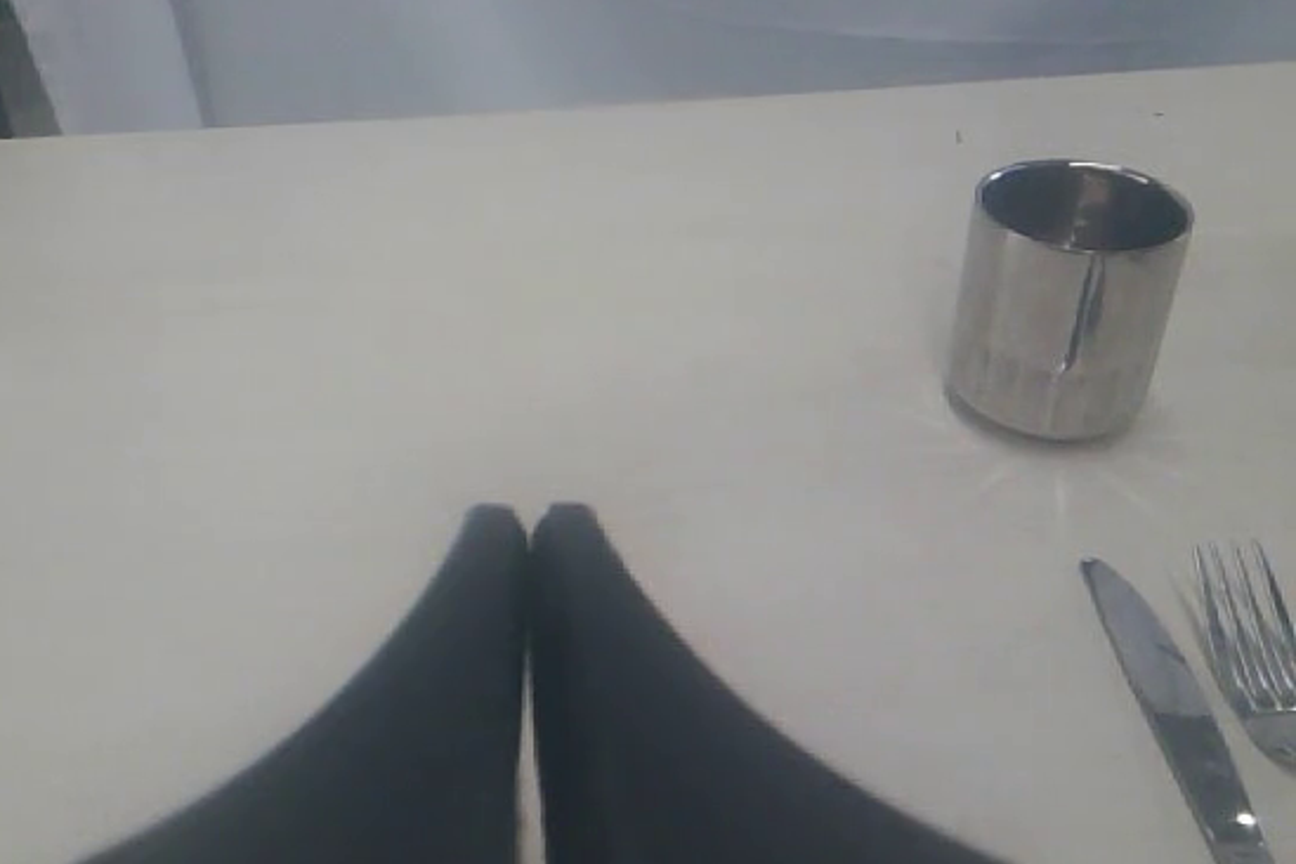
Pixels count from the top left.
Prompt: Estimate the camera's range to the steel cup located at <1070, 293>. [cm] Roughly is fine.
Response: 38 cm.

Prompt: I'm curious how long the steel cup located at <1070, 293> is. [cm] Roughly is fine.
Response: 10 cm.

